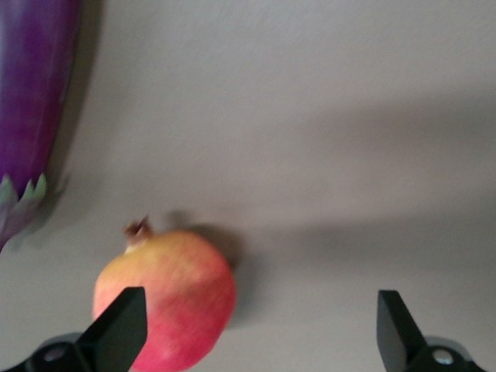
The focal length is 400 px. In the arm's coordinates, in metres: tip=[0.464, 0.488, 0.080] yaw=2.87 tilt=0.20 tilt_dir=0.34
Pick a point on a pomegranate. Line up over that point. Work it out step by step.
Pomegranate: at (168, 301)
Spot straight below the gripper: (295, 219)
Offset right in the picture ≈ -0.055 m
Offset up in the picture ≈ -0.021 m
Picture right, in the arm's axes = (cos(yaw), sin(yaw)) = (cos(2.87), sin(2.87)) = (-0.963, 0.268)
Picture up, in the arm's axes = (-sin(yaw), cos(yaw)) = (-0.268, -0.963)
Move = offset right × picture right + offset up × picture up = -0.055 × (-0.963, 0.268) + (-0.021) × (-0.268, -0.963) = (0.059, 0.005) m
Goal = tip + move = (0.464, 0.488) + (0.059, 0.005) = (0.523, 0.493) m
Length of the move = √(0.059² + 0.005²) = 0.059 m
Lined up to begin with (within 0.02 m)? 0.059 ≥ 0.02, so no
